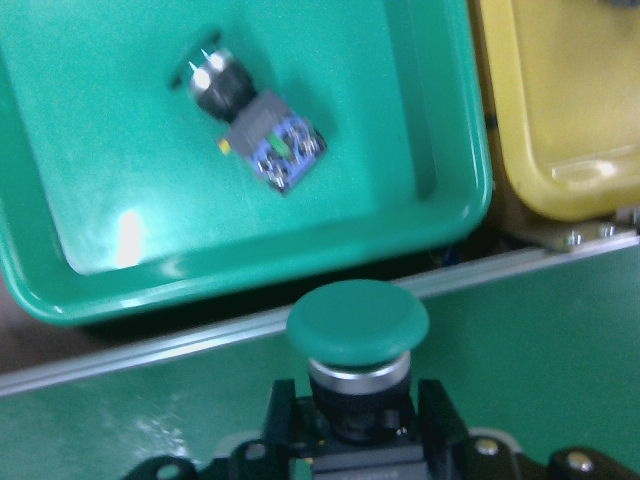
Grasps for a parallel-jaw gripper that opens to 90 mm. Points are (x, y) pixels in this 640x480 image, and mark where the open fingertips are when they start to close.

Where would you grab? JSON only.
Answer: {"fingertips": [[216, 169], [289, 78]]}

